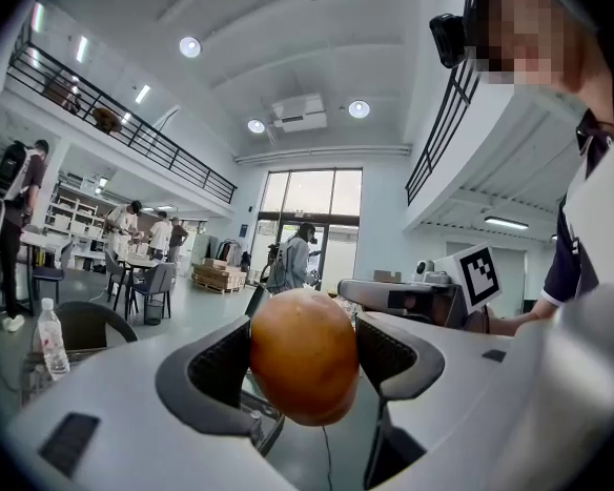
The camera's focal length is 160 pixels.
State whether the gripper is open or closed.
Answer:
The gripper is partly open, with its jaws closed around a round orange-brown object.
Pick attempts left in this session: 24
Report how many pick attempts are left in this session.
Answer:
There are 24 pick attempts left in this session.
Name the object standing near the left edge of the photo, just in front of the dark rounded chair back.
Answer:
It is a clear plastic bottle with a white cap.
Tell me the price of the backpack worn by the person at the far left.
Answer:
Can't tell from the photo.
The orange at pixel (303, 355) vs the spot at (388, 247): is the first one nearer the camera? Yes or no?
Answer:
yes
